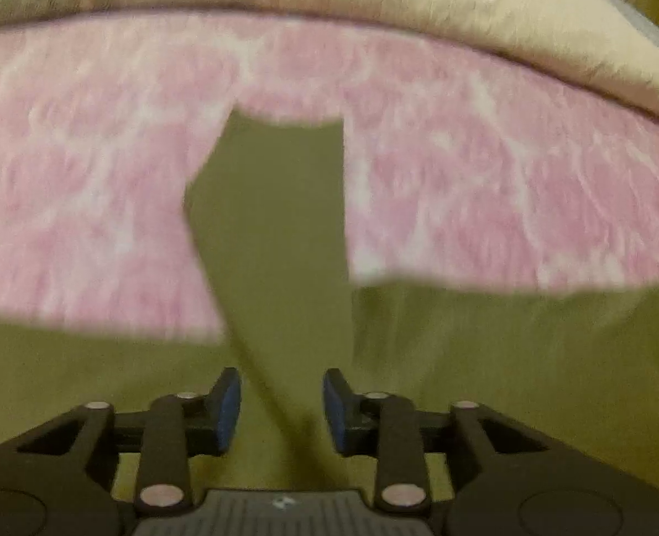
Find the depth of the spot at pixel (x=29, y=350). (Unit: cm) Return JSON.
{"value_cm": 19.6}
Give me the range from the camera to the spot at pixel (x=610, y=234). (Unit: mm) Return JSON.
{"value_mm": 354}
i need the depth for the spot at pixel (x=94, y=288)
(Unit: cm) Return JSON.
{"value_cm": 23.3}
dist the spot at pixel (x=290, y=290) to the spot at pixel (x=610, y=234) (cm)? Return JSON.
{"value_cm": 33.6}
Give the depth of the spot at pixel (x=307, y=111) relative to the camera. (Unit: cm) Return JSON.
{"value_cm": 36.7}
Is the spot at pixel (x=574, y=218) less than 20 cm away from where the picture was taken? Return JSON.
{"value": false}
